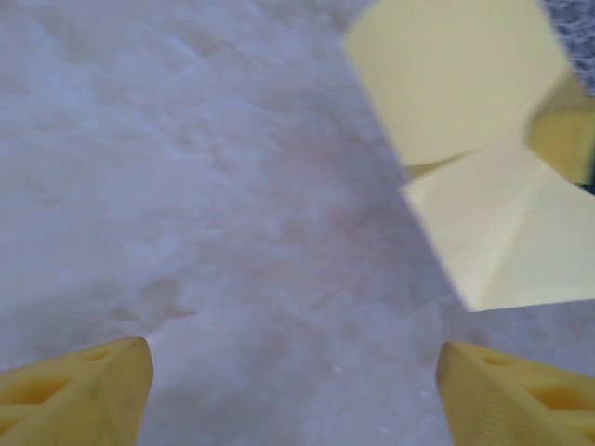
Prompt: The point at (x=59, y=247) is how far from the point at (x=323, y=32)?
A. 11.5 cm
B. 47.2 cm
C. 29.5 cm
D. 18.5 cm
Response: C

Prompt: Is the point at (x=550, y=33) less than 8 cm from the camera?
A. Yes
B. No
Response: B

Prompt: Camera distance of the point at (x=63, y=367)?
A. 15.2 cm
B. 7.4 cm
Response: B

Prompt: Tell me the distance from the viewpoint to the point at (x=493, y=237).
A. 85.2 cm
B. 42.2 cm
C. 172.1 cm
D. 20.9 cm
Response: D

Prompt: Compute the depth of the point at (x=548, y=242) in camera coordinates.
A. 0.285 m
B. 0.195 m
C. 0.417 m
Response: B

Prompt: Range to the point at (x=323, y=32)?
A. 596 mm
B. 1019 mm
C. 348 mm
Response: C

